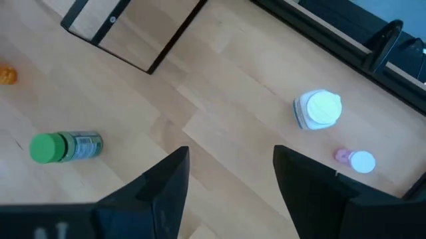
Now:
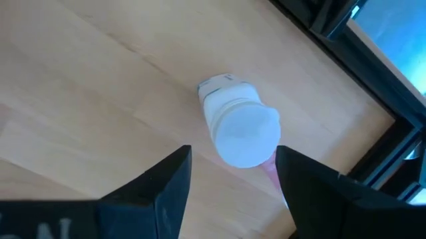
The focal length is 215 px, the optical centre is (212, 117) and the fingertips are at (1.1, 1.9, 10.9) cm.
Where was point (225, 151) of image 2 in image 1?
[312, 113]
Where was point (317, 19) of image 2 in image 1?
[365, 63]
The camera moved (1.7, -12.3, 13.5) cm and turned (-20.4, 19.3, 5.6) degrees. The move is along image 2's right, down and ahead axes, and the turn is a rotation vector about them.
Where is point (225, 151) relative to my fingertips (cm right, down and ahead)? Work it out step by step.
In image 1: (312, 113)
Lens distortion: small
With the camera's turn undone = (312, 113) rotated by (20.4, -19.3, -5.6) degrees = (232, 30)
Shift in y = 30 - 151 = -121 px
Pixels from centre = 30 - 117 = -87 px
Depth = (focal length * move down - pixels from centre * move ahead) / shift = (215 * (-12.3) - (-87) * 13.5) / (-121) = (-2644.5 - (-1174.5)) / (-121) = -1470 / (-121) = 12.1 cm
Right of the camera = (x - centre x) * depth / focal length = (225 - 212) * 12.1 / 215 = 0.7 cm
Down from the camera = (y - centre y) * depth / focal length = (151 - 117) * 12.1 / 215 = 1.9 cm
From the fingertips = (right, down, depth) - fingertips = (0.7, 1.9, 12.1) - (1.1, 1.9, 10.9) = (-0.4, 0.0, 1.2) cm
If I closed now, would that point be between the fingertips? maybe
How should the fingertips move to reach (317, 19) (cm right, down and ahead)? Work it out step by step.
In image 1: (365, 63)
Lens distortion: small
With the camera's turn undone = (365, 63) rotated by (20.4, -19.3, -5.6) degrees = (280, -25)
Shift in y = -25 - 19 = -44 px
Pixels from centre = -25 - 117 = -142 px
Depth = (focal length * move down - pixels from centre * move ahead) / shift = (215 * (-12.3) - (-142) * 13.5) / (-44) = (-2644.5 - (-1917)) / (-44) = -727.5 / (-44) = 16.5 cm
Right of the camera ≈ 8.2 cm
Down from the camera ≈ -7.6 cm
From the fingertips = (right, down, depth) - fingertips = (8.2, -7.6, 16.5) - (1.1, 1.9, 10.9) = (7.1, -9.5, 5.6) cm
If I closed now, would that point be between the fingertips? no
